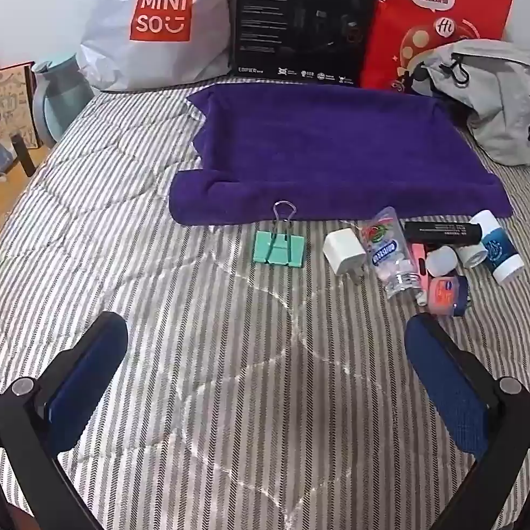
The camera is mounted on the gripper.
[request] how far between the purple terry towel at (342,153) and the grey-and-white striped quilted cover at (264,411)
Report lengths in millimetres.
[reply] Somewhere around 296 mm.
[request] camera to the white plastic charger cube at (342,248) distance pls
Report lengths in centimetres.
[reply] Depth: 26.6 cm.
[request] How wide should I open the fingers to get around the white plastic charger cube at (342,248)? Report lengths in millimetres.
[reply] My estimate is 31 mm.
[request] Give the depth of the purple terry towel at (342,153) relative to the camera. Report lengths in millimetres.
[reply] Roughly 386 mm from the viewpoint.
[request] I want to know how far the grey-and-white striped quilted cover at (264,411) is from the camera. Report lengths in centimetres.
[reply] The depth is 19.9 cm.
